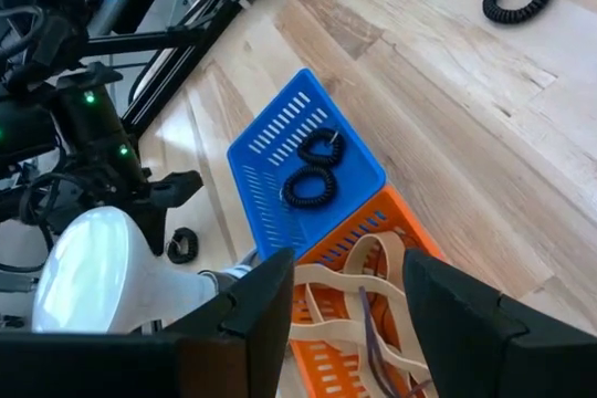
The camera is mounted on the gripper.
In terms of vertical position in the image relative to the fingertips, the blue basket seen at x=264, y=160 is further up.
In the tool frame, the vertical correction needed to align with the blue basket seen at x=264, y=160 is 3.4 centimetres down.
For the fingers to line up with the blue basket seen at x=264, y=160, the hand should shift 6.4 centimetres left.
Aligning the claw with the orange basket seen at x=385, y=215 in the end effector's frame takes 3.6 centimetres right and 3.8 centimetres down.
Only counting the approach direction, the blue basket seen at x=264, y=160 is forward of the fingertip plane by 26.0 centimetres.
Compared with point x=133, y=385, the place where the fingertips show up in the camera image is higher.
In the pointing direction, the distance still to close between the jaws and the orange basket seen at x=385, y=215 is 12.9 centimetres.
